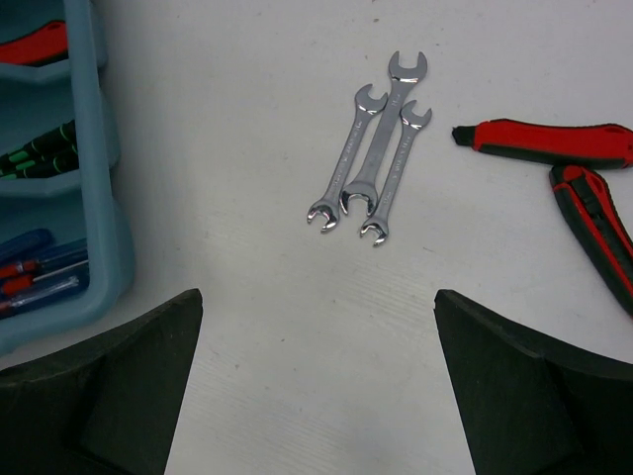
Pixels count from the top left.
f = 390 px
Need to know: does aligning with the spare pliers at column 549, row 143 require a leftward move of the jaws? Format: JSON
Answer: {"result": false}
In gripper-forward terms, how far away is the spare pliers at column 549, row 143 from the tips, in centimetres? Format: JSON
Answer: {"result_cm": 20.5}
